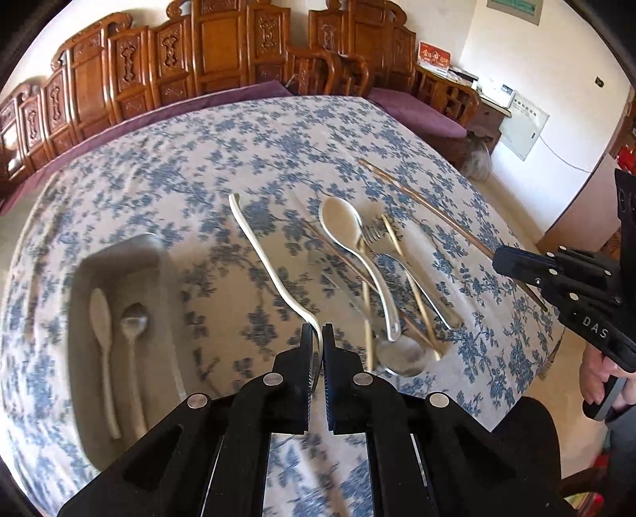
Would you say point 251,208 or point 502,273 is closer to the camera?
point 502,273

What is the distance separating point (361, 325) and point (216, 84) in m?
1.26

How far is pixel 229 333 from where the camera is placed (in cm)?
20.9

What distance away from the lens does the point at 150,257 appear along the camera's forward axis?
0.21 metres

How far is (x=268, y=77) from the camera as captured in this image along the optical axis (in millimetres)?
929

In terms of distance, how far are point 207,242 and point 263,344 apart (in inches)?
5.33

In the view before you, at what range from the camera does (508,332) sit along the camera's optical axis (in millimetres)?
237

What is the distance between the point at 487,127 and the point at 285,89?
4.143 feet

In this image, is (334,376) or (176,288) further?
(176,288)

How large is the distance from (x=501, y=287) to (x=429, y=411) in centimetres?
31.0

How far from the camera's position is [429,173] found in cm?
39.9

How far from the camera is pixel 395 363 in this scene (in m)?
0.20

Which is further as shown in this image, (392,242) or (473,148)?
(473,148)

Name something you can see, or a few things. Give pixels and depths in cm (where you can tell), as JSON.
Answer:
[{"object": "metal spoon", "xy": [133, 318], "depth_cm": 19.3}, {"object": "white spoon", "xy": [101, 318]}, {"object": "white fork", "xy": [270, 271]}, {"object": "tray", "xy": [155, 255], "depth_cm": 21.1}]

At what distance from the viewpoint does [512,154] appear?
3.810 ft

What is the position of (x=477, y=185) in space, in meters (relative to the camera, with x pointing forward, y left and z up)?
(1.380, -1.126, 0.599)

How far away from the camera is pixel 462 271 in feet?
0.92

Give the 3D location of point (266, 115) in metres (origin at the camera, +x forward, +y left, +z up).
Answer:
(0.466, 0.115, 0.353)
